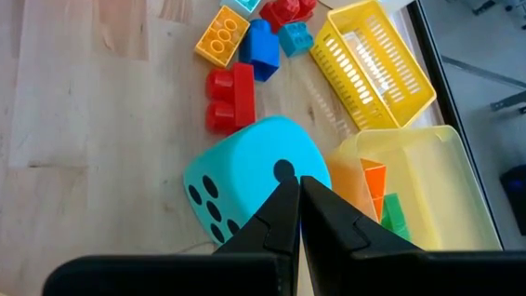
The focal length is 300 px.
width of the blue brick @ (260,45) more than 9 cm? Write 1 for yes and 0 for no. 0
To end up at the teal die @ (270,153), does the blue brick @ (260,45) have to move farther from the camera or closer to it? Closer.
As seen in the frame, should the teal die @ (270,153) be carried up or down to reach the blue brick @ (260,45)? Up.
